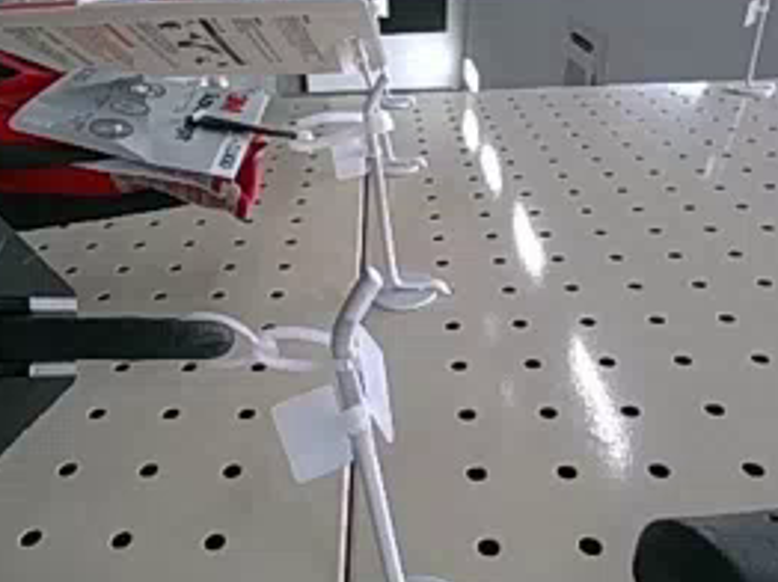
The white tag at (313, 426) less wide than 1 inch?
Yes.
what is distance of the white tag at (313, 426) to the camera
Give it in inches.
5.0 inches.
